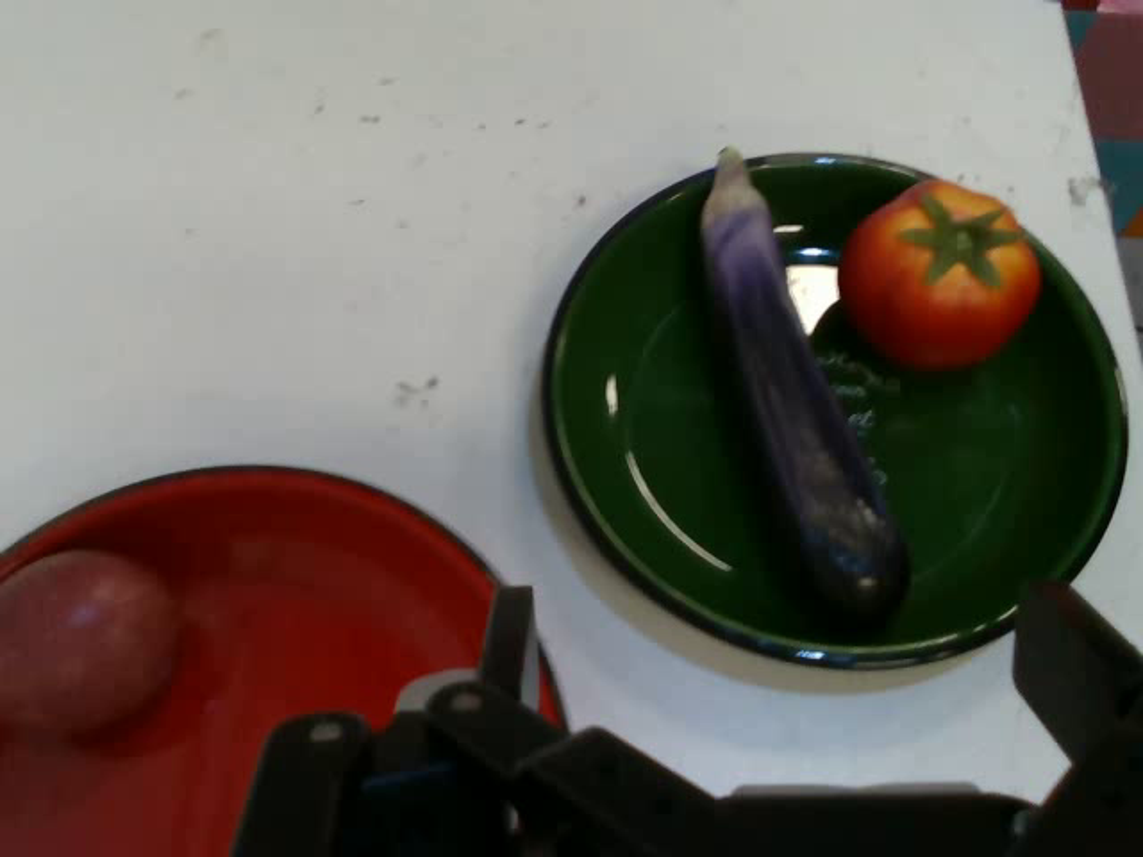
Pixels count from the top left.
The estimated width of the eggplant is 3.4 centimetres.
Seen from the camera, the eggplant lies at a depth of 41.0 centimetres.
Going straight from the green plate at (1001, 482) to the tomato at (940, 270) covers 9.2 centimetres.
